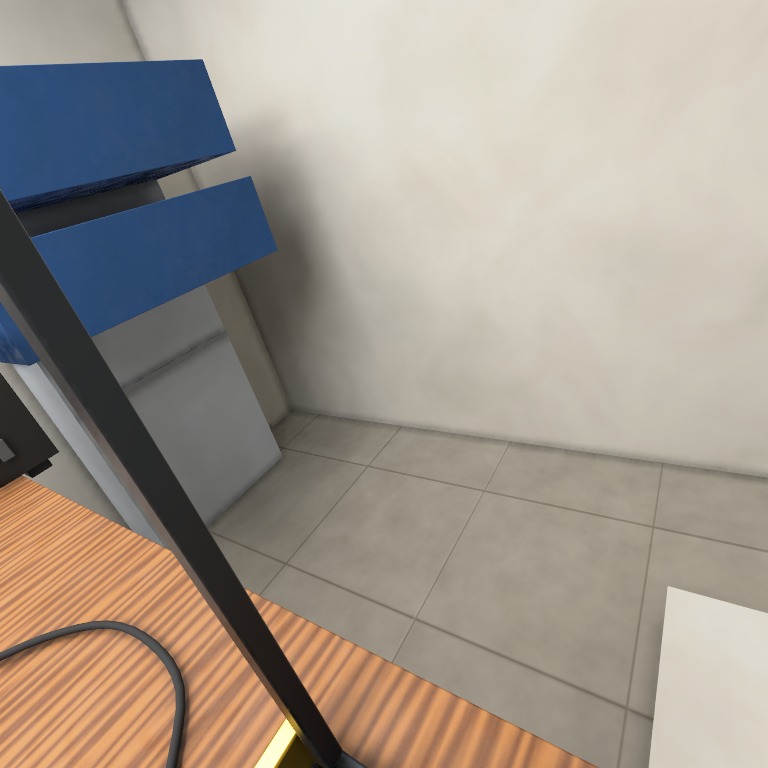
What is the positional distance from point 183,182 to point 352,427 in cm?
125.9

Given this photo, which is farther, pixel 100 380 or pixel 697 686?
pixel 697 686

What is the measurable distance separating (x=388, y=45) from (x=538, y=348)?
38.31 inches

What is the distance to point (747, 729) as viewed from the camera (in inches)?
29.15

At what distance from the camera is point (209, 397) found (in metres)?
1.719

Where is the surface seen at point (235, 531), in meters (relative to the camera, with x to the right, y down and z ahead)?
(-0.557, 0.554, 1.687)

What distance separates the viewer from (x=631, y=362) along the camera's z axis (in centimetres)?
132.9

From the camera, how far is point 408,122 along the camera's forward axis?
1302mm

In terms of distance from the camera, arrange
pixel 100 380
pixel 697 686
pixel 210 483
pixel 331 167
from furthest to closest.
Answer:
1. pixel 210 483
2. pixel 331 167
3. pixel 697 686
4. pixel 100 380

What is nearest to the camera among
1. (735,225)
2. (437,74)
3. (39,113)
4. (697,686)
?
(697,686)

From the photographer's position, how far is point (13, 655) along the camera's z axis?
476 mm

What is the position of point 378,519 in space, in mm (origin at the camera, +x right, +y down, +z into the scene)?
(-19, 468, 1551)

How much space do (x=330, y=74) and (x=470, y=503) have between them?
1.412 m

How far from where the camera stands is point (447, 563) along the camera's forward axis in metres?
1.325

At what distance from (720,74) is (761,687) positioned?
1.174 metres

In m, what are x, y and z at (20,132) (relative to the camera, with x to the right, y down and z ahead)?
(-0.710, -0.491, 0.877)

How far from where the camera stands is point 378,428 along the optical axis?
2048 mm

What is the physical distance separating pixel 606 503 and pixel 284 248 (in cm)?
148.4

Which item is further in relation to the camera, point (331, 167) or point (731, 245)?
point (331, 167)

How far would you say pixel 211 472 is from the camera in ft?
5.734

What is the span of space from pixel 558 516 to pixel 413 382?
74.5 centimetres

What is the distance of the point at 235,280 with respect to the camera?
207.2 cm

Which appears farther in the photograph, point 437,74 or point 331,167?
point 331,167
